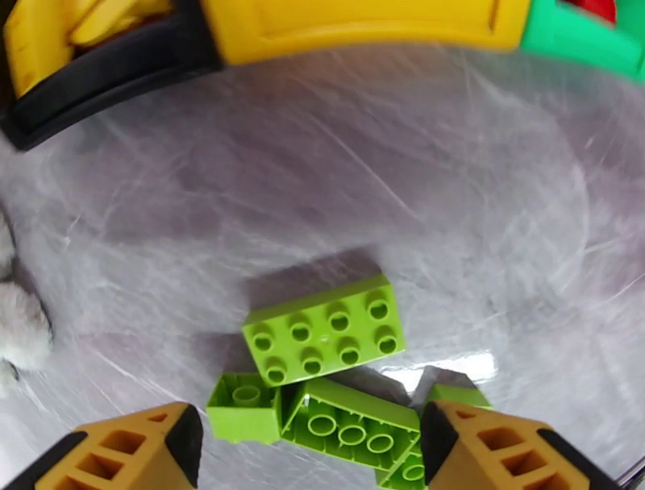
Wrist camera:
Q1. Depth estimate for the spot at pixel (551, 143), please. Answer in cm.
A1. Maybe 13.6 cm.

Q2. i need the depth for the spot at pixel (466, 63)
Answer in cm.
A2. About 13.1 cm from the camera.

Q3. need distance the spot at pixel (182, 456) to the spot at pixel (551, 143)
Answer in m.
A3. roughly 0.207 m

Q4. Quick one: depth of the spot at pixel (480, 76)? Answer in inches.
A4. It's about 5.2 in away.

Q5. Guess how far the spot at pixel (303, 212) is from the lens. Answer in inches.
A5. The camera is 5.7 in from the spot at pixel (303, 212).

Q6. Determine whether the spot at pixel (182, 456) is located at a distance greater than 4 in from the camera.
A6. No.

